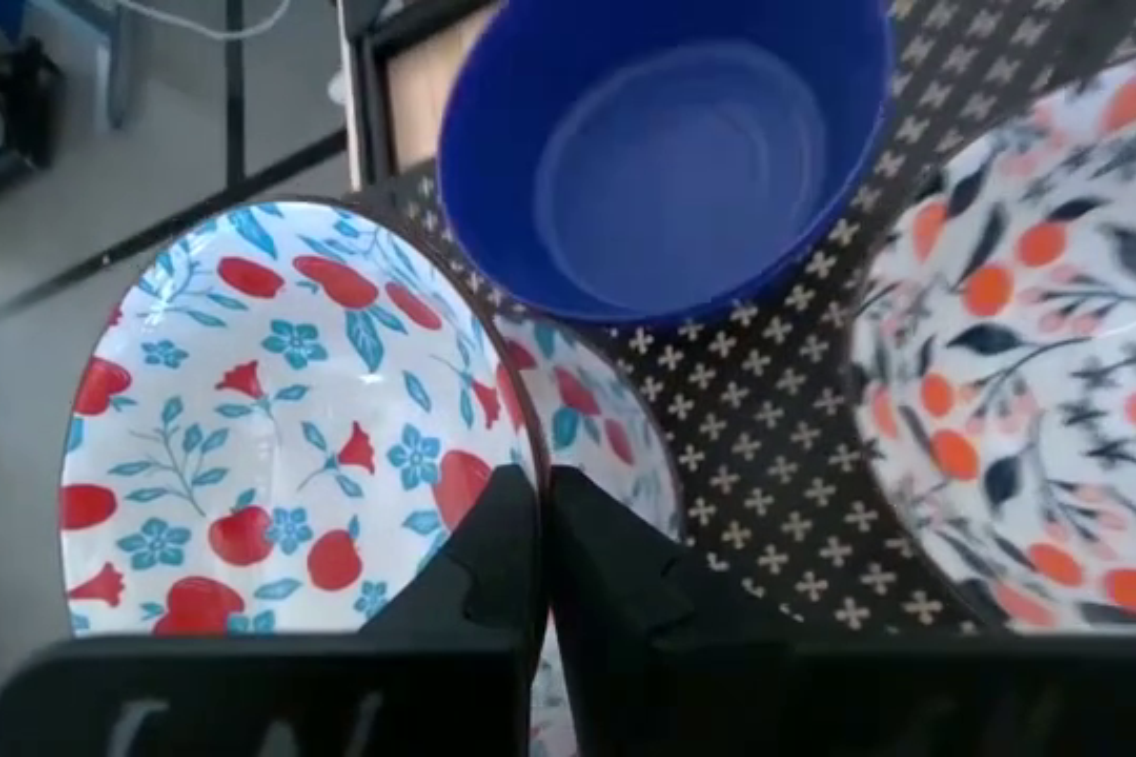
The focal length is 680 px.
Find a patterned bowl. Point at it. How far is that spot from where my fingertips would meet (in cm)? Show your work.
Where the fingertips would meet: pixel (544, 505), depth ≈ 11.0 cm
Patterned bowl: pixel (1002, 316), depth ≈ 15.4 cm
Ahead = object depth − fingertip depth = 15.4 − 11.0 = 4.4 cm
Right of the fingertips ≈ 10.9 cm
Down from the fingertips ≈ -3.5 cm
Distance = √(ahead² + right² + down²) = √(4.4² + 10.9² + (-3.5)²) = 12.3 cm
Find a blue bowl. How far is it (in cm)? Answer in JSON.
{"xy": [665, 123], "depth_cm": 21.5}
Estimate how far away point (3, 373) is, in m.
2.181
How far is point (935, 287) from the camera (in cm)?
14.7
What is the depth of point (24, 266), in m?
2.283
